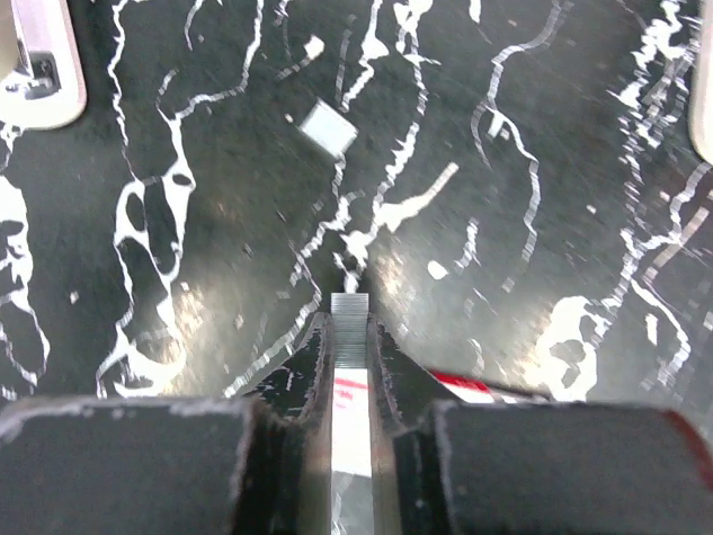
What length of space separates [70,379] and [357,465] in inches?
4.31

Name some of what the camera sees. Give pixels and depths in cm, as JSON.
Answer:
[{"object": "staple strip", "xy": [349, 314], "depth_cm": 15.3}]

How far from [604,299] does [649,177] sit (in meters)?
0.05

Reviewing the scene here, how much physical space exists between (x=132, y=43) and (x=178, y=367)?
115 mm

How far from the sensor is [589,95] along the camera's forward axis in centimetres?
16.3

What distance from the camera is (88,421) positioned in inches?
1.31

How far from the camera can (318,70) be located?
0.511ft

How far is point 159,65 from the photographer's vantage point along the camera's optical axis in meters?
0.15

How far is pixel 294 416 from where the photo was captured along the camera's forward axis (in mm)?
69

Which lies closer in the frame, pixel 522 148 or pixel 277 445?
pixel 277 445

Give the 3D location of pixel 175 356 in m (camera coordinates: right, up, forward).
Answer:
(-0.067, -0.033, 0.162)

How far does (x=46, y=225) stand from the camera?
0.506 ft

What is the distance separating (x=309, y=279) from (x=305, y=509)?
0.336 ft

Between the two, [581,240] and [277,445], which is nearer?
[277,445]

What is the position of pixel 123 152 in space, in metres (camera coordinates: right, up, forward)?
(-0.081, 0.040, 0.154)

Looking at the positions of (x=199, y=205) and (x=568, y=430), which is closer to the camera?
(x=568, y=430)

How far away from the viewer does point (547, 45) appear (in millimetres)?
160

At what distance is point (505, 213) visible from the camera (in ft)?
0.54
